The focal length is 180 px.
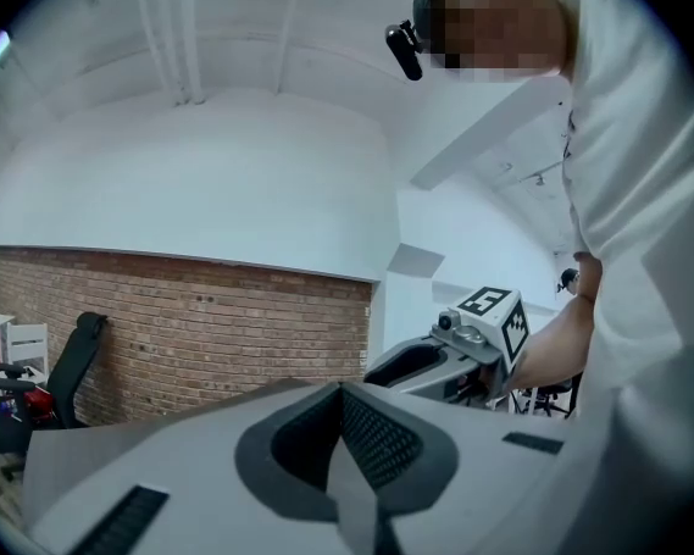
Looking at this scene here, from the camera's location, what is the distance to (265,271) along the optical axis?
1100 mm

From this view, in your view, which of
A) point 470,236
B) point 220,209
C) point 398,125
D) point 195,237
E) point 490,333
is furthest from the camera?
point 470,236

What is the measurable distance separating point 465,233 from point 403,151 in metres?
0.989

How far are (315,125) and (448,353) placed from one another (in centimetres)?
180.8

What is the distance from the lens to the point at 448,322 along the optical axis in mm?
211

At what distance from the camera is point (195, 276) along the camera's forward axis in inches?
36.64

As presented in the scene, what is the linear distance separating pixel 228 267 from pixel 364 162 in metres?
1.293

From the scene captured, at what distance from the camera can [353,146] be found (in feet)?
4.568

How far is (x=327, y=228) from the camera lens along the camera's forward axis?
1161 millimetres

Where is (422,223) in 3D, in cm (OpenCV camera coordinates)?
(50.8, -36.4, 118.5)

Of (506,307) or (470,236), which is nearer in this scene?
(506,307)

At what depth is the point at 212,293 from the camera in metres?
0.956

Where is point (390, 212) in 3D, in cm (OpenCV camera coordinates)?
(29.6, -43.6, 120.3)

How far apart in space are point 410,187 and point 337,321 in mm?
1072

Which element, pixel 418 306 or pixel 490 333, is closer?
pixel 490 333

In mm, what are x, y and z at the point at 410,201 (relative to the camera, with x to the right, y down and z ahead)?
(429, -514, 1185)

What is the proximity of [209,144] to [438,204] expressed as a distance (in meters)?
1.929

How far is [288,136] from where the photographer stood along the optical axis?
1192 millimetres

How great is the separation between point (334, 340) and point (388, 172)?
142.9cm

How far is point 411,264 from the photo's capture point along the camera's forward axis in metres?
1.200

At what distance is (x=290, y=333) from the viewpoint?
1.093 meters

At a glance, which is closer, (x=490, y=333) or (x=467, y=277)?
(x=490, y=333)

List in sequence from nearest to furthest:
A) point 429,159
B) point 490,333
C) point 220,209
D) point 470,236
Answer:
1. point 490,333
2. point 220,209
3. point 429,159
4. point 470,236
